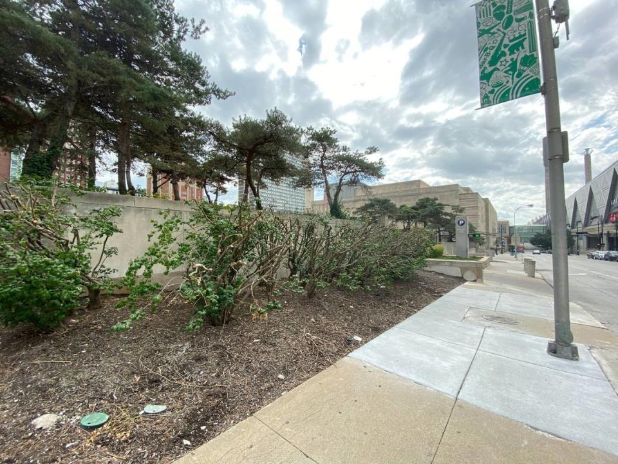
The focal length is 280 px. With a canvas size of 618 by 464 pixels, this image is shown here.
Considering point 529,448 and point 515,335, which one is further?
point 515,335

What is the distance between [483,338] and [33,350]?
532 centimetres

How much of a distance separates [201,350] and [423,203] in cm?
3906

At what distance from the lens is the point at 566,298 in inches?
127

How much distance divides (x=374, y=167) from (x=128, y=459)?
55.2 ft

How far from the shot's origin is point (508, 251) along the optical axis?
7531 centimetres

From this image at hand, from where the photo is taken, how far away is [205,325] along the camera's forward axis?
3420mm

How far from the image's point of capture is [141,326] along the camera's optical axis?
3311 millimetres

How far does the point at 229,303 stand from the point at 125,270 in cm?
250

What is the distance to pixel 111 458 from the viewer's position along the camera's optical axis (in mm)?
1661

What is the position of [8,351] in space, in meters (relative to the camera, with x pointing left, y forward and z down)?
(2.98, 2.75, 1.18)

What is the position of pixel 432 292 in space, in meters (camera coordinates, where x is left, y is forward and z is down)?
(-3.21, 7.19, 1.56)

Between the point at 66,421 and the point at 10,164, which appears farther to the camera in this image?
the point at 10,164

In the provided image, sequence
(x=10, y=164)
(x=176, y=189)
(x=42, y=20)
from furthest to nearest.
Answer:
(x=10, y=164) → (x=176, y=189) → (x=42, y=20)

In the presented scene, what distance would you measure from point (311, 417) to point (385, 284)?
180 inches

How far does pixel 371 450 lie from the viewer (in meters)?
1.78

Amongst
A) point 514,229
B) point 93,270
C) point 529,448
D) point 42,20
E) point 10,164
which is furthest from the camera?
point 514,229

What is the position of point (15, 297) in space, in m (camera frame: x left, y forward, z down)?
(2.64, 2.49, 0.59)

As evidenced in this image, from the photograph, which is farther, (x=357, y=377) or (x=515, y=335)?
(x=515, y=335)

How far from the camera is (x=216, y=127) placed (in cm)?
1132

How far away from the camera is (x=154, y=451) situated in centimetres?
173

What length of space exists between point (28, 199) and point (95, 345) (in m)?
1.88

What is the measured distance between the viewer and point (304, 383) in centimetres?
258
